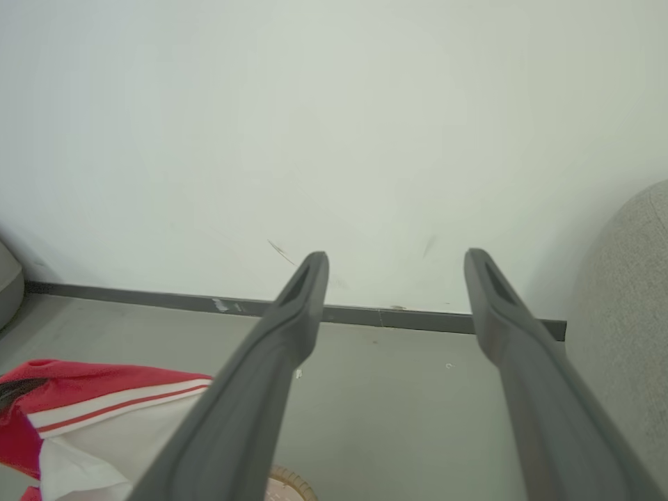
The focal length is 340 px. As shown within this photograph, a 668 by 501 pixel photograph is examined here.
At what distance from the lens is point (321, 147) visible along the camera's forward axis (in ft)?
1.411

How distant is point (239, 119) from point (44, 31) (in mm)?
288

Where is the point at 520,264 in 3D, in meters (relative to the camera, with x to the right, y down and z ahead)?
(0.252, 0.018, 0.434)

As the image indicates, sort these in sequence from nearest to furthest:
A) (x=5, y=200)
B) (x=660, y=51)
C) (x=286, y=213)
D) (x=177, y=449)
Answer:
(x=177, y=449) → (x=660, y=51) → (x=286, y=213) → (x=5, y=200)

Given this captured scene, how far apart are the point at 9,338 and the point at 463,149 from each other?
43.57 inches

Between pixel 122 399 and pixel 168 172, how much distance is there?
0.381 m

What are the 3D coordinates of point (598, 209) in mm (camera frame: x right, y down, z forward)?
(297, -47, 347)

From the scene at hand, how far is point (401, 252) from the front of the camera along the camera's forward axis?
497 mm

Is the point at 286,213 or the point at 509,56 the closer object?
the point at 509,56

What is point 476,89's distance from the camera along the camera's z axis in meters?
0.320

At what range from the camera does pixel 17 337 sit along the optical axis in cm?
88.5

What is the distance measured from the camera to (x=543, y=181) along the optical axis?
35.2 cm

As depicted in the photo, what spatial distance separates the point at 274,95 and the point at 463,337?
459mm

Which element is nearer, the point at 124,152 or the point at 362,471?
the point at 362,471

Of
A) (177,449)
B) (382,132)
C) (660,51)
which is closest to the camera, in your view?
(177,449)

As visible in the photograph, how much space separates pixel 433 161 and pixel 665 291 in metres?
0.252

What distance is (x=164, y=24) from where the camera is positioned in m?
0.402

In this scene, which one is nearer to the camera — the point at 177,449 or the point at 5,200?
the point at 177,449

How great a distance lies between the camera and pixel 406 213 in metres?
0.447

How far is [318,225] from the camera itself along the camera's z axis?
0.519 m

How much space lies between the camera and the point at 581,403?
5.4cm

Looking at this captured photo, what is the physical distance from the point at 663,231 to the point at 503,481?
339mm

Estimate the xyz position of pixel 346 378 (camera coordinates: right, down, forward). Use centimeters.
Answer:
(2.3, 20.7, 56.2)
